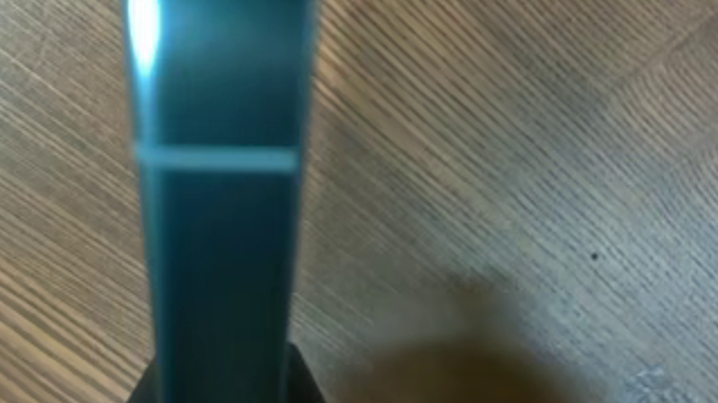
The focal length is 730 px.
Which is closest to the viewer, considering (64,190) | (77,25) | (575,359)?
(77,25)

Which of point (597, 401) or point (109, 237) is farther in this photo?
point (597, 401)

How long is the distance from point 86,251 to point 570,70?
16.9cm

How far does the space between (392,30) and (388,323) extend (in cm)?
10.9

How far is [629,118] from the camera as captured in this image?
24.7 cm

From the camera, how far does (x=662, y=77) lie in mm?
242

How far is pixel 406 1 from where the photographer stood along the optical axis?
218mm

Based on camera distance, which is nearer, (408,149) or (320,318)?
(408,149)

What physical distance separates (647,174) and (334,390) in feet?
0.441

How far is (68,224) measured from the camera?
240 millimetres

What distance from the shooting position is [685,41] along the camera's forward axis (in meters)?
0.237

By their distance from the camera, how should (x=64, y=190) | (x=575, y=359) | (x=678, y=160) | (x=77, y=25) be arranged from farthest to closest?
1. (x=575, y=359)
2. (x=678, y=160)
3. (x=64, y=190)
4. (x=77, y=25)

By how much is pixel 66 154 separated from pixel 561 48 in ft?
0.523

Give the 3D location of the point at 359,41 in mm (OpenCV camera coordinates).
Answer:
(0, -49, 222)

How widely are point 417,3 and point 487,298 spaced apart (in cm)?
11.2

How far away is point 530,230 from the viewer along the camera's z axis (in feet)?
0.864

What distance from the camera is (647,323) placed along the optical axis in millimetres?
289

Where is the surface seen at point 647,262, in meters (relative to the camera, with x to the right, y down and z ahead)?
(0.098, 0.020, 0.276)

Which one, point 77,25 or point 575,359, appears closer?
point 77,25

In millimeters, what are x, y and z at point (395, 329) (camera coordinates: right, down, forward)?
(12, 46, 277)

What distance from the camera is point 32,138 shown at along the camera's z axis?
0.223 meters

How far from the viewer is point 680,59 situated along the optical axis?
0.787ft
